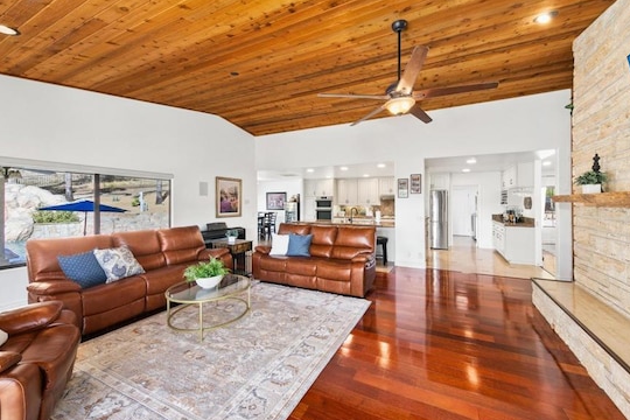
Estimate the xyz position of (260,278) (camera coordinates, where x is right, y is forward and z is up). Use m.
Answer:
(-0.84, 4.41, -1.09)

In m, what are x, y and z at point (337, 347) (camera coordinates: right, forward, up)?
(0.22, 2.48, -1.24)

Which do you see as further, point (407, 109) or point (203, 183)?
point (203, 183)

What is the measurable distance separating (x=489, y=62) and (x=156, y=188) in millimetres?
5454

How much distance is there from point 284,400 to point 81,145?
438 centimetres

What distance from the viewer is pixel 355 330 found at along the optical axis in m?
2.80

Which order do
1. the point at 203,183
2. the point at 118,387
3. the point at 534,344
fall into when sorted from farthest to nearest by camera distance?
the point at 203,183
the point at 534,344
the point at 118,387

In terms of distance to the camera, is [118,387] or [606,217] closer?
[118,387]

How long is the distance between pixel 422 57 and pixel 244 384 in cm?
284

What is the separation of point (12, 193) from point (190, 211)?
2.29m

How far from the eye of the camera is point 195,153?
5463mm

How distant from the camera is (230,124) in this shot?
620 centimetres

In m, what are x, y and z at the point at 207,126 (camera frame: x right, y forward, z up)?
(-2.16, 5.67, 1.69)

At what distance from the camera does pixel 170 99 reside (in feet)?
15.6

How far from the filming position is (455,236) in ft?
29.2

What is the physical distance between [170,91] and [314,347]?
4261mm

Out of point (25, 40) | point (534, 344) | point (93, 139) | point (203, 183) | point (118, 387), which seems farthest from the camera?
point (203, 183)

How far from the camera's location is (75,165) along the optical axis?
3987mm

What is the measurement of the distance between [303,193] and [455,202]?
4919 mm

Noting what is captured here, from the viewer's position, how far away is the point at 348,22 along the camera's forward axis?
8.53ft

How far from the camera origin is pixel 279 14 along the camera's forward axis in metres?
2.50

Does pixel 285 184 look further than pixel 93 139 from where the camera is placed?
Yes

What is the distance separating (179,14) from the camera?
98.8 inches
